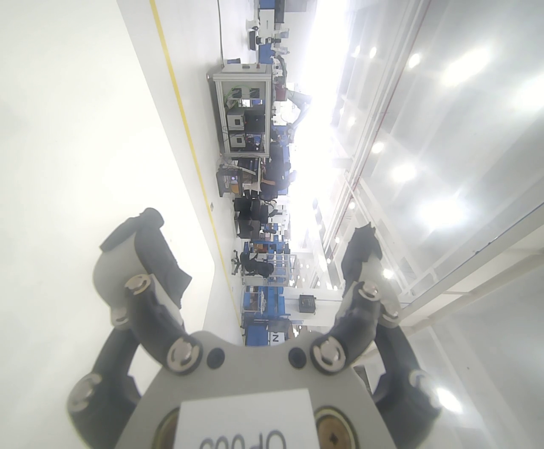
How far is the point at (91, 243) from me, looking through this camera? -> Approx. 28.6 centimeters
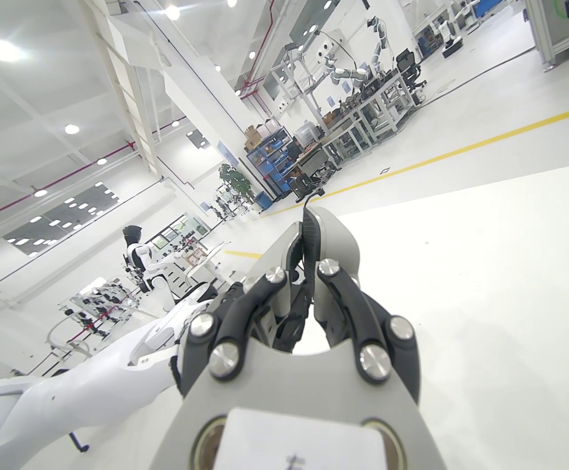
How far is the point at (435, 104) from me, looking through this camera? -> Approx. 350.2 centimeters
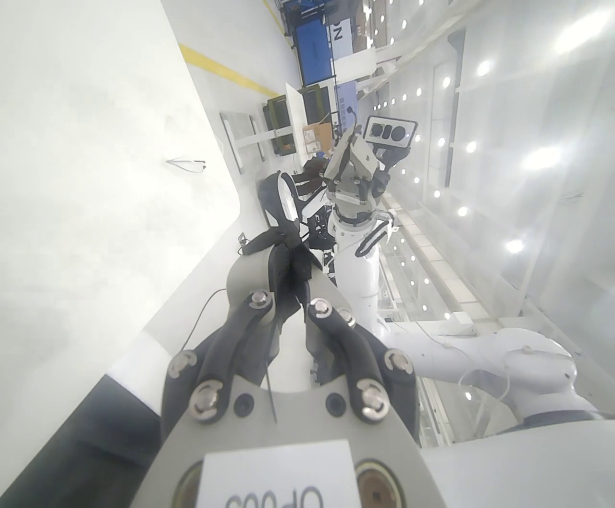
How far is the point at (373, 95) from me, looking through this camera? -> Approx. 619.4 centimeters
